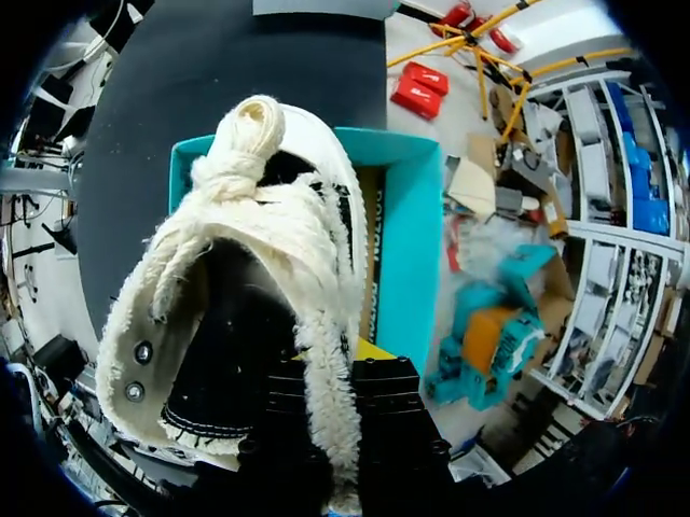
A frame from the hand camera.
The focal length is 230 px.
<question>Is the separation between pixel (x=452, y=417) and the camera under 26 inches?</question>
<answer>No</answer>
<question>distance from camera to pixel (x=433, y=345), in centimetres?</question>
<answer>138.1 centimetres</answer>
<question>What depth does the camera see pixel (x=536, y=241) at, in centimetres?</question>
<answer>126.4 centimetres</answer>
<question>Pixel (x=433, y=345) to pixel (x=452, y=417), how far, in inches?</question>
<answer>36.5 inches</answer>
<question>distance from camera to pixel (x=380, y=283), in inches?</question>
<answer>14.6 inches</answer>
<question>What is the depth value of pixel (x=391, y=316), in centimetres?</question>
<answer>34.2 centimetres</answer>
